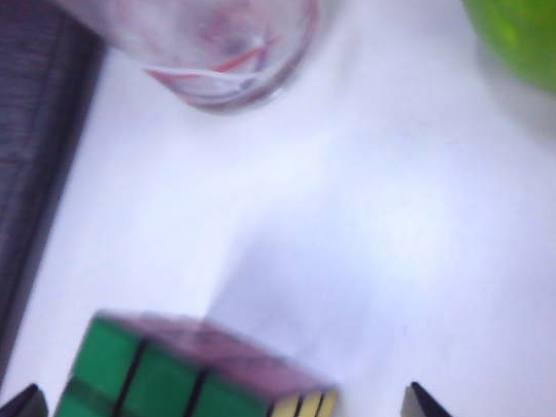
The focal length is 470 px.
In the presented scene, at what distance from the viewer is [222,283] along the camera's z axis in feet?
0.593

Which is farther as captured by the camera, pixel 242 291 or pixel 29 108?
pixel 29 108

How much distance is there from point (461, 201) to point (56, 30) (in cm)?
19.8

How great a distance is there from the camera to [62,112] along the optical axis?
0.725 ft

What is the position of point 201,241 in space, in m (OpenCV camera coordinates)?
(-0.031, 0.013, 0.189)

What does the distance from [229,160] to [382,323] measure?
0.293 feet

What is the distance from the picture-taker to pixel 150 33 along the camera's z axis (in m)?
0.144

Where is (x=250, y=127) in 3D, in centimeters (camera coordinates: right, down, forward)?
(-1.1, -3.4, 19.6)

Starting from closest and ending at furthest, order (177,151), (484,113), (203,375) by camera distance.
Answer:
(203,375) → (484,113) → (177,151)

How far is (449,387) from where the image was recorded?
14.4cm

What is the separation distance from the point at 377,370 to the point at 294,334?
0.030 meters

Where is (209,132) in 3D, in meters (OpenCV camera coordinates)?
(-0.030, -0.033, 0.203)

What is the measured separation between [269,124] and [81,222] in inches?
3.87

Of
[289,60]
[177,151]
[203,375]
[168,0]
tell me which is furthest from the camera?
[177,151]

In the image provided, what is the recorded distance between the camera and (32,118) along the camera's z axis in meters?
0.215

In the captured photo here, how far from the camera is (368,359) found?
0.507 feet

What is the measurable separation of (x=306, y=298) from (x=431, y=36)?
0.354ft

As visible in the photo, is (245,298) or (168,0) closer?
(168,0)

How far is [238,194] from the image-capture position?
0.189 meters

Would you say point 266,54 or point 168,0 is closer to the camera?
point 168,0

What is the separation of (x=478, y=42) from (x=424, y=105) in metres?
0.029

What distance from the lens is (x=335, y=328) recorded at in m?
0.161

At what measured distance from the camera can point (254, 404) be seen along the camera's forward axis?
10.7 cm
